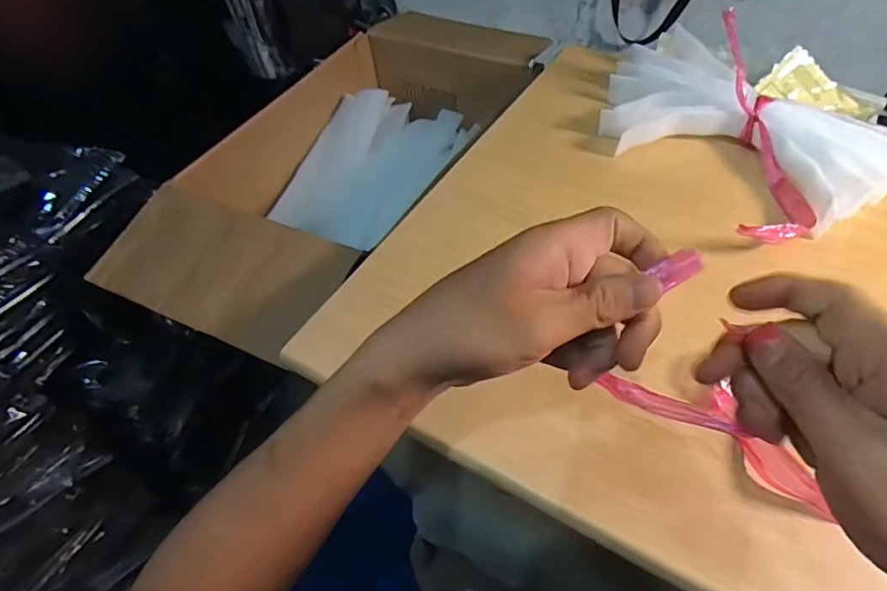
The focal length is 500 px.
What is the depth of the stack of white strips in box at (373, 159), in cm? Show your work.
Edges: (446, 109), (355, 249)
Physical span ≈ 25.0 cm
Span in the image = √((446 − 355)² + (249 − 109)²) = 167 px
Depth = focal length × physical span / span in the image = 500 × 25.0 / 167 = 74.9 cm
